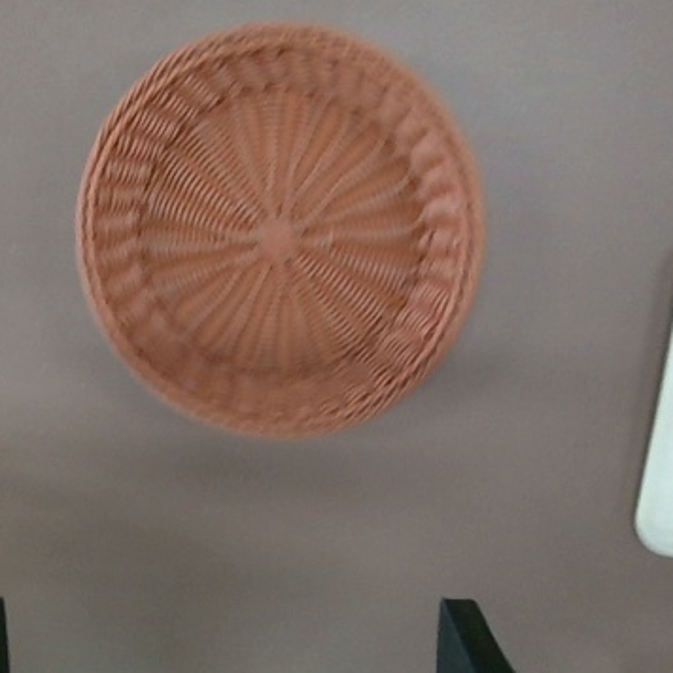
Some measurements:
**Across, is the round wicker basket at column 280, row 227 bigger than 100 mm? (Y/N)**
Y

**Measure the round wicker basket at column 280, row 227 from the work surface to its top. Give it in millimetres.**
58

